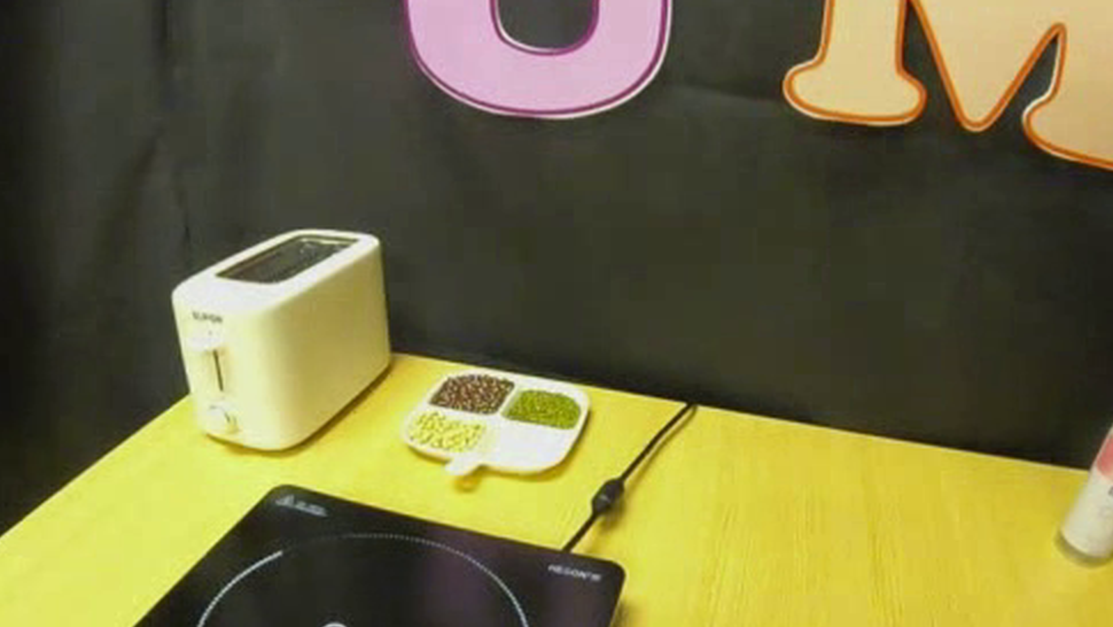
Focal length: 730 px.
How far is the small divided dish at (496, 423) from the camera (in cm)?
67.2
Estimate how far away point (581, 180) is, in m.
0.61
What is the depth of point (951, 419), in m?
0.61
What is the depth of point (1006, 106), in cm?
44.5
